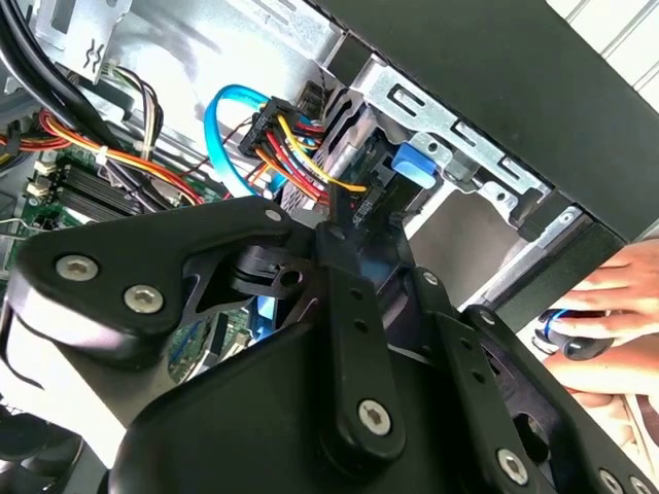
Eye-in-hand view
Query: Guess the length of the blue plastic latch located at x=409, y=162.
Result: I'd say 1.6 centimeters.
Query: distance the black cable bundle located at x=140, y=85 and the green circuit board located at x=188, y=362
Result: That's roughly 21.2 centimeters.
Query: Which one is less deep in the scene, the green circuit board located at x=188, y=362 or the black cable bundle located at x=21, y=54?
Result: The black cable bundle is nearer the lens.
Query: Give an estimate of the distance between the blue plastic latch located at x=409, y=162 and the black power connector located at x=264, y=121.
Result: About 5.4 centimeters apart.
